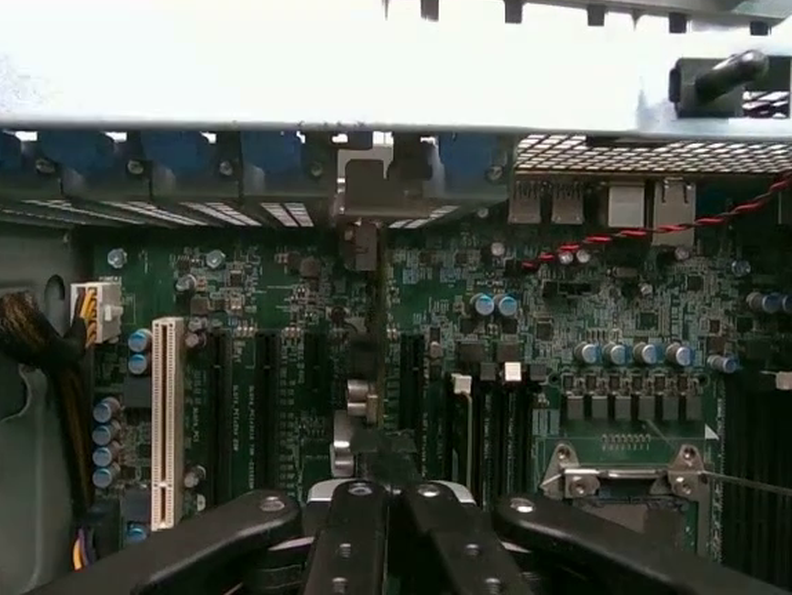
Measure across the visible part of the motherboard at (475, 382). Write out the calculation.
True size ≈ 27.5 cm
Edges: (95, 377), (726, 386)
Size in pixels = sqrt((726 - 95)^2 + (386 - 377)^2) = 631 px
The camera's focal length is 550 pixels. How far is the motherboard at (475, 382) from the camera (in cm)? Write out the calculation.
Depth = focal length * true size / size in pixels = 550 * 27.5 / 631 = 24.0 cm
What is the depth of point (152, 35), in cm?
8.1
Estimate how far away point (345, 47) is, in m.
0.082
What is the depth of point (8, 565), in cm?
18.5
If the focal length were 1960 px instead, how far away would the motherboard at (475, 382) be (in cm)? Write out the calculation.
Depth = focal length * true size / size in pixels = 1960 * 27.5 / 631 = 85.4 cm
